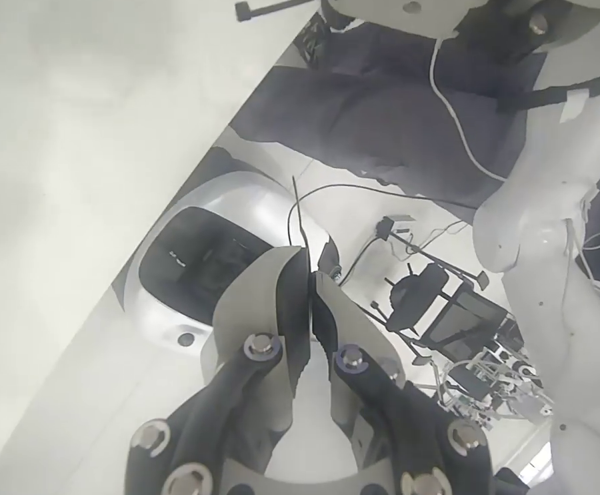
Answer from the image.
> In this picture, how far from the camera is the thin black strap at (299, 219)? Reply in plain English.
From where the picture was taken, the thin black strap at (299, 219) is about 998 millimetres away.
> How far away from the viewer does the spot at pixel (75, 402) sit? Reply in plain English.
The spot at pixel (75, 402) lies at roughly 1206 millimetres from the camera.
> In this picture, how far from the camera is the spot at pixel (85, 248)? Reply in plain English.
The distance from the camera to the spot at pixel (85, 248) is 346 millimetres.
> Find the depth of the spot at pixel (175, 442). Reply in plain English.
From the viewpoint of this photo, the spot at pixel (175, 442) is 68 millimetres away.
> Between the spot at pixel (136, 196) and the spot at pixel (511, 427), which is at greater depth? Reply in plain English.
Comparing the spot at pixel (511, 427) and the spot at pixel (136, 196), the more distant object is the spot at pixel (511, 427).
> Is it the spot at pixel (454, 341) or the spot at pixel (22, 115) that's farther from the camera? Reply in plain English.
Checking the spot at pixel (454, 341) against the spot at pixel (22, 115), the farther from the camera turns out to be the spot at pixel (454, 341).
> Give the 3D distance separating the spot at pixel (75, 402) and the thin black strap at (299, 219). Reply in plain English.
The distance from the spot at pixel (75, 402) to the thin black strap at (299, 219) is 1150 millimetres.
